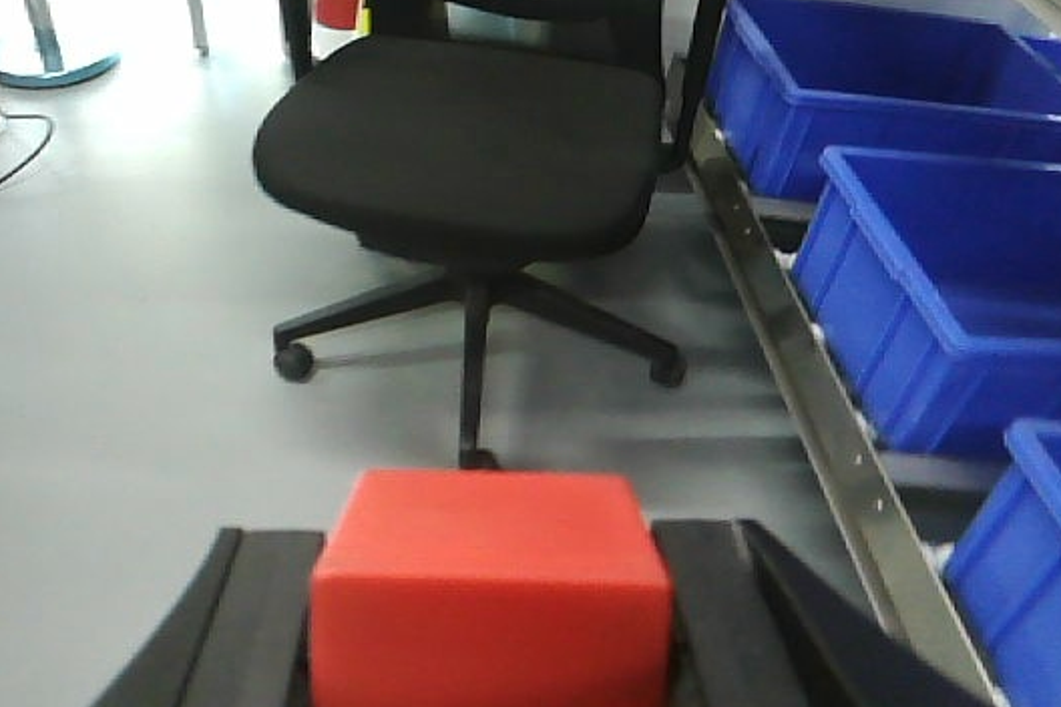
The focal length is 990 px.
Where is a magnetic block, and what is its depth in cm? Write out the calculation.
Pixel: (491, 609)
Edges: (312, 652), (668, 652)
Size in the image = 668 - 312 = 356 px
Real size: about 3.3 cm
Distance = focal length * real size / size in the image = 990 * 3.3 / 356 = 9.2 cm
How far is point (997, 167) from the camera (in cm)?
115.4
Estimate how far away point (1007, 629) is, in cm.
79.7
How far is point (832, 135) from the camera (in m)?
1.272
